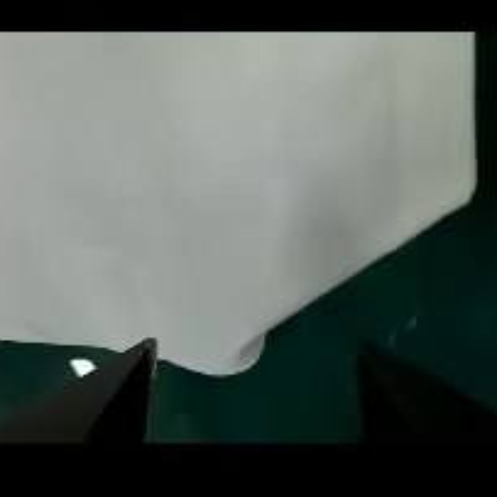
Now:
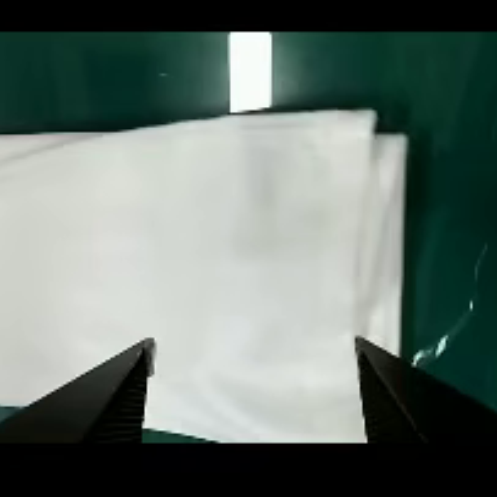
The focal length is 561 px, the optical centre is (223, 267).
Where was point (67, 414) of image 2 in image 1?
on the gripper
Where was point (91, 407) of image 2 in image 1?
on the gripper
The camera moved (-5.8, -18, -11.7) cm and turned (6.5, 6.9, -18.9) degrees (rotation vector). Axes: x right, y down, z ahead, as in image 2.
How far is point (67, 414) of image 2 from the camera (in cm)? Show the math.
Same point in image 1: it moves with the camera, so can't triangulate
Estimated depth ≈ 11.8 cm
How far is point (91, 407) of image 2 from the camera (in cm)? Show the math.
Same point in image 1: it moves with the camera, so can't triangulate
Estimated depth ≈ 12.3 cm
